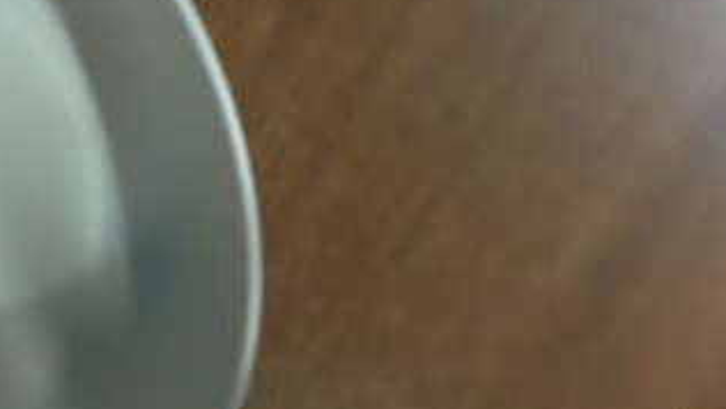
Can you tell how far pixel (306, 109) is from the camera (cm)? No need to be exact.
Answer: About 17 centimetres.
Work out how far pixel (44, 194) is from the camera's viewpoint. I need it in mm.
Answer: About 174 millimetres.
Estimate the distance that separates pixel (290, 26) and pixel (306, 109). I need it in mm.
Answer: About 19 millimetres.
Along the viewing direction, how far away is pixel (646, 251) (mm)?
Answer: About 185 millimetres.
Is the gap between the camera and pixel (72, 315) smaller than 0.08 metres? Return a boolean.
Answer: False
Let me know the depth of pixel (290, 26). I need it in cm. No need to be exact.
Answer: About 16 centimetres.
